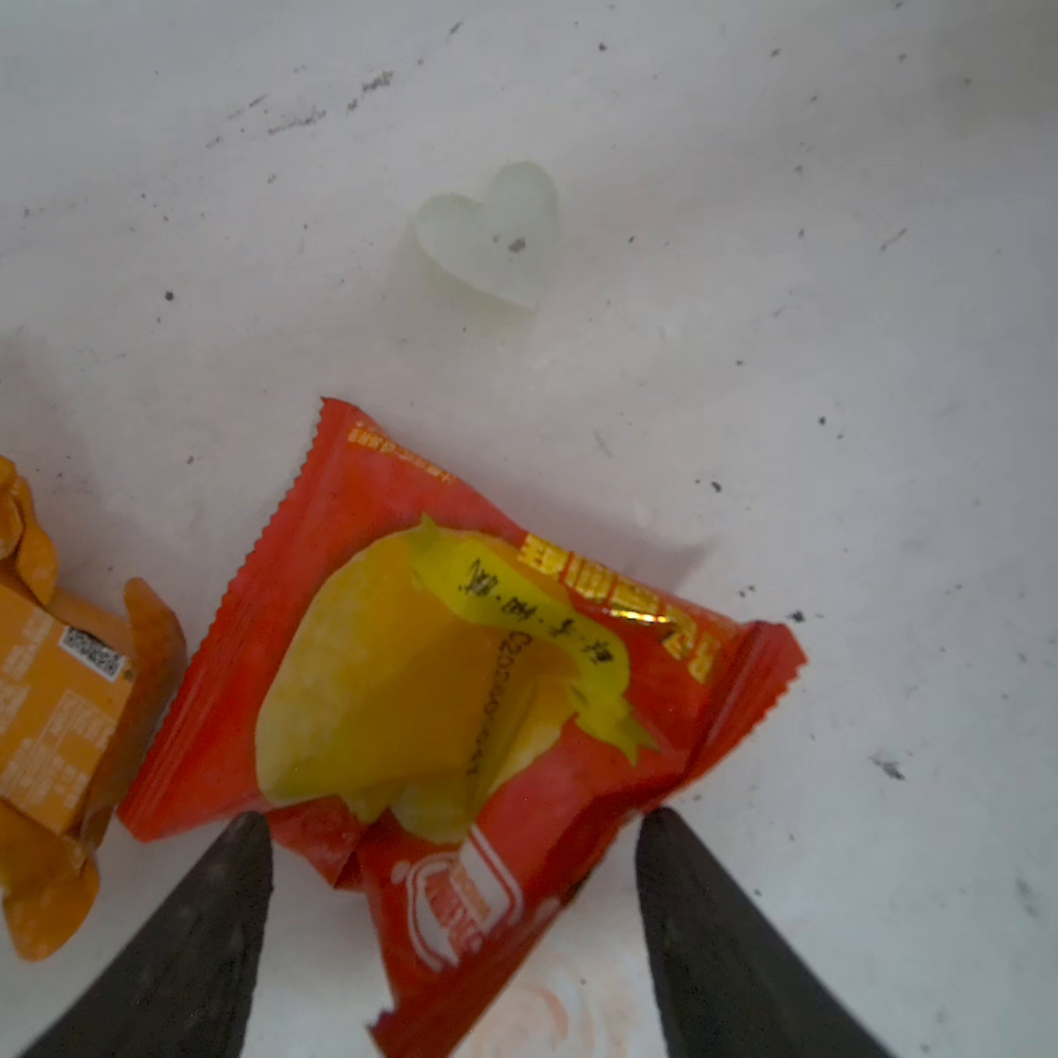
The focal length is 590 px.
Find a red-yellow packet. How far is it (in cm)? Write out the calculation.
Pixel: (358, 729)
Edge pixels: (203, 644), (603, 851)
Apparent size = √((603 - 203)² + (851 - 644)²) = 450 px
Real size ≈ 8.0 cm
Depth = focal length · real size / apparent size = 590 · 8.0 / 450 = 10.5 cm
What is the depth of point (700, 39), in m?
0.150
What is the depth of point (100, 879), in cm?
12.2
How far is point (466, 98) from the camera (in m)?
0.150
